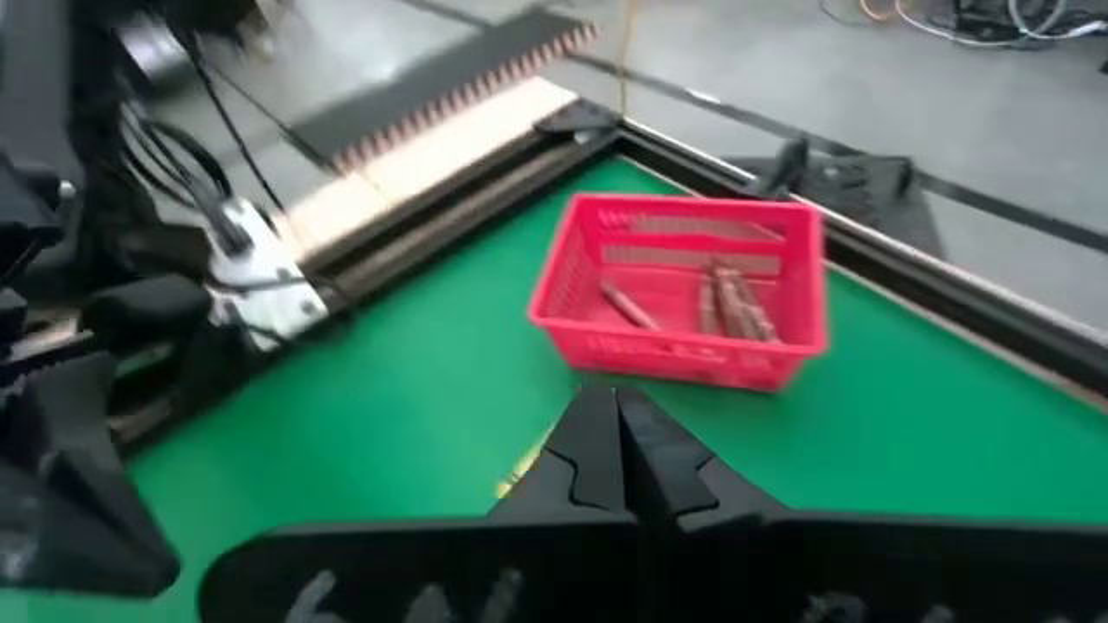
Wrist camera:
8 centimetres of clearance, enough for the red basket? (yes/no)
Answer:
No.
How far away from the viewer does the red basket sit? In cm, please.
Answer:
About 38.1 centimetres.
